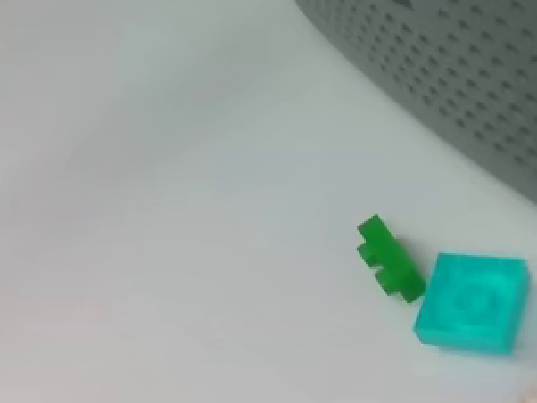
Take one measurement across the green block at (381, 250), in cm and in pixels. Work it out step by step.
True size: about 3.4 cm
Edge pixels: (363, 224), (416, 300)
Size in pixels = sqrt((416 - 363)^2 + (300 - 224)^2) = 93 px
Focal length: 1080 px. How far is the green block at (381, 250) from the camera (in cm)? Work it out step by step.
Distance from the camera = focal length * true size / size in pixels = 1080 * 3.4 / 93 = 39.5 cm
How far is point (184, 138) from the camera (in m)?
0.505
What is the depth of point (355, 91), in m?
0.480
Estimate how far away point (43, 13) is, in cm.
64.5
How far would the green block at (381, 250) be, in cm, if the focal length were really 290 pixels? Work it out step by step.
Distance from the camera = focal length * true size / size in pixels = 290 * 3.4 / 93 = 10.6 cm
